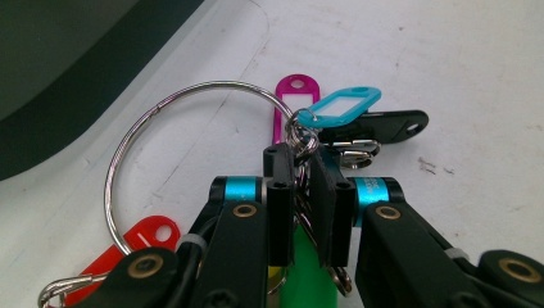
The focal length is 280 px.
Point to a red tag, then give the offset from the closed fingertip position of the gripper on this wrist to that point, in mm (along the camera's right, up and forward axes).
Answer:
(144, 235), offset (-63, -26, 2)

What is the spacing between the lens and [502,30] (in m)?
0.157

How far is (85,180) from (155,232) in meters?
0.044

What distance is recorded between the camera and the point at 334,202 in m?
0.075

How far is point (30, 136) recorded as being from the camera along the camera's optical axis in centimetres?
11.7

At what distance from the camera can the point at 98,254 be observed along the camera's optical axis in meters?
0.114

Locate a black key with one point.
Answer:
(391, 125)

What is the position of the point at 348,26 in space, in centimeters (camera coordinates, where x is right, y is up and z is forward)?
(4.4, 7.4, 16.0)

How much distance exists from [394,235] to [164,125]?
0.114 meters

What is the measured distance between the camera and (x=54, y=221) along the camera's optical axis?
0.393 ft

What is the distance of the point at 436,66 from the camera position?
0.148 metres

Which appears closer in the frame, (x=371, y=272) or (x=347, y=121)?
(x=371, y=272)

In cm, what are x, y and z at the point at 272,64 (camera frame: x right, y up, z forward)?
(0.0, 4.8, 15.0)

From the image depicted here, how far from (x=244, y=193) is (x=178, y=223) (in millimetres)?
52

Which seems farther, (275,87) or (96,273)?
(275,87)

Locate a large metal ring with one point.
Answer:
(158, 108)

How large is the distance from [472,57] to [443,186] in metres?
0.080

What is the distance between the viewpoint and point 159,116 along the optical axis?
0.456 feet

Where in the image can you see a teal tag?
[339, 105]

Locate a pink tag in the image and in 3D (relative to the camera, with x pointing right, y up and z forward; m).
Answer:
(291, 90), at (0.010, 0.033, 0.143)

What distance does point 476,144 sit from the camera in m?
0.130

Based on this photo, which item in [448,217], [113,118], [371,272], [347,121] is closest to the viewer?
[371,272]
